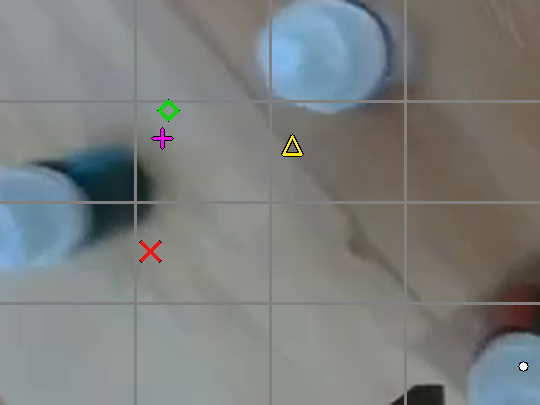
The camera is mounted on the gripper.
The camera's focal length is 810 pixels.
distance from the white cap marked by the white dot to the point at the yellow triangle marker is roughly 0.067 m
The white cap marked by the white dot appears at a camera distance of 0.123 m.
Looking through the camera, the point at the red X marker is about 0.183 m away.
